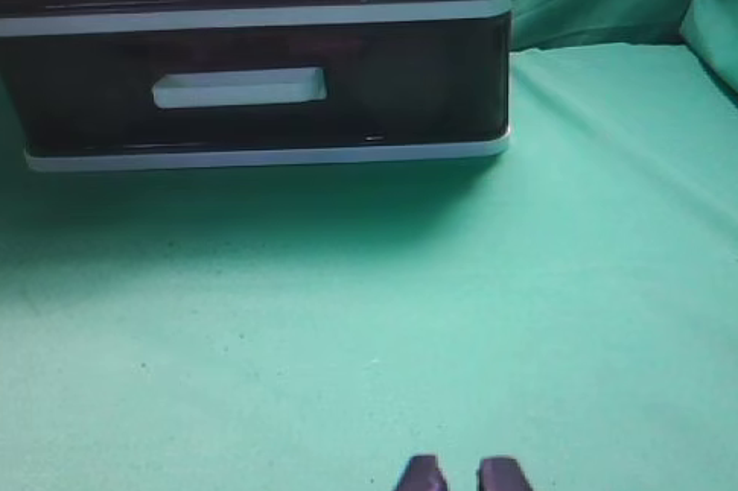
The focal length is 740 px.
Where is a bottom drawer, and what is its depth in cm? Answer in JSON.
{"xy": [247, 93], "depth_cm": 43.9}
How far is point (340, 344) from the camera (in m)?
0.34
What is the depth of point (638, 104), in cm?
54.0
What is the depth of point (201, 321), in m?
0.36
